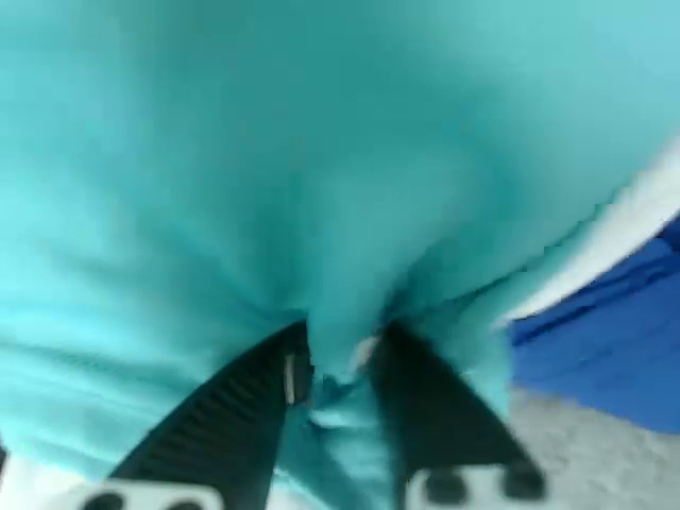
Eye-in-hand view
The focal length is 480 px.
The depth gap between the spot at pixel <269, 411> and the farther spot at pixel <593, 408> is 1 inch.
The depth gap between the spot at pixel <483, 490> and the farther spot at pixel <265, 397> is 1 inch.
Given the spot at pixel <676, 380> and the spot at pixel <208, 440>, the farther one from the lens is the spot at pixel <676, 380>.
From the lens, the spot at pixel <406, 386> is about 4 inches away.
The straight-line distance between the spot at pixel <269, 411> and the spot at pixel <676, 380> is 4 inches.
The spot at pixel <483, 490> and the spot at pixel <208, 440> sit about 2 inches from each other.
